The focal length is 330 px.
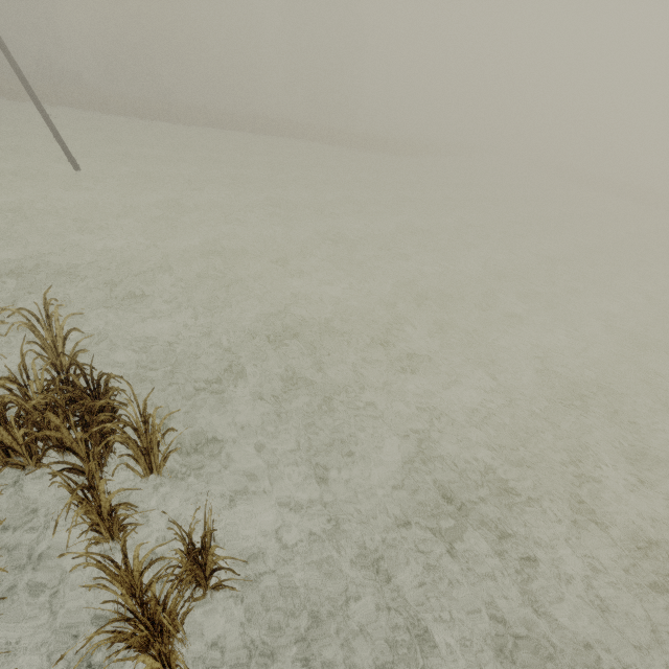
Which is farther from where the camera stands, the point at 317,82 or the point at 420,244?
the point at 317,82

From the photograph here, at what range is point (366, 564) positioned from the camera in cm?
464

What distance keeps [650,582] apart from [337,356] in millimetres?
6630

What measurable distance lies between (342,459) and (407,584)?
204 cm

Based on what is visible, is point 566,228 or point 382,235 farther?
point 566,228

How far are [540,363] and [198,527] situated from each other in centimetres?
961

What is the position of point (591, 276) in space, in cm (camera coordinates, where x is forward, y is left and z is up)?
(1725, -1323, 299)

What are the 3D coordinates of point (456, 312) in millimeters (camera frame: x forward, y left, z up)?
(11594, -4221, 779)

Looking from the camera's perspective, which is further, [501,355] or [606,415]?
[501,355]

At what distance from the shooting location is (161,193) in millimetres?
16844

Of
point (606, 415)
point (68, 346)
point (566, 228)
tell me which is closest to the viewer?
point (68, 346)

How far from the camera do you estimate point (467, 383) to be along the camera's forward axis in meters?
8.41

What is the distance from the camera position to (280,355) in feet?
26.5

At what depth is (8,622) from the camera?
142 inches

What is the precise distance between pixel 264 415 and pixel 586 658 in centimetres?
565

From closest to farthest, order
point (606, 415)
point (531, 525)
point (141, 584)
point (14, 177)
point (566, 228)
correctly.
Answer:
1. point (141, 584)
2. point (531, 525)
3. point (606, 415)
4. point (14, 177)
5. point (566, 228)

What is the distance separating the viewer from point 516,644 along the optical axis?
4.19 metres

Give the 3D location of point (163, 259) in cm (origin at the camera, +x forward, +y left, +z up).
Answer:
(1112, 568, 249)

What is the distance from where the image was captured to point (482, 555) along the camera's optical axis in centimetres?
501
